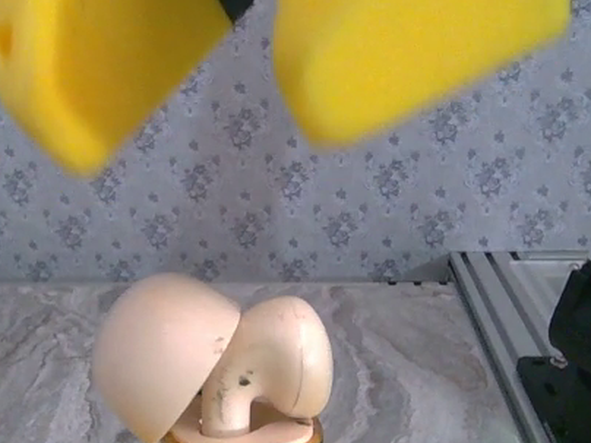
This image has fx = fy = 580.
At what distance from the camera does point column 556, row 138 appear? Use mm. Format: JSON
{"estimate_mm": 685}
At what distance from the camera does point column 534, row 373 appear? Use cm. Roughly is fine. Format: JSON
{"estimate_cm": 51}
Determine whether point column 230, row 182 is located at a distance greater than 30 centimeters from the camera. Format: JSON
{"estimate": true}
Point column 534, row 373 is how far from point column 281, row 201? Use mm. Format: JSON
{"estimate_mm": 334}
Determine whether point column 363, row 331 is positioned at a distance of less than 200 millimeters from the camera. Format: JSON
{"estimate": false}
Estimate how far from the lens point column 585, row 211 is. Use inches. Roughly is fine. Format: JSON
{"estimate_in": 28}
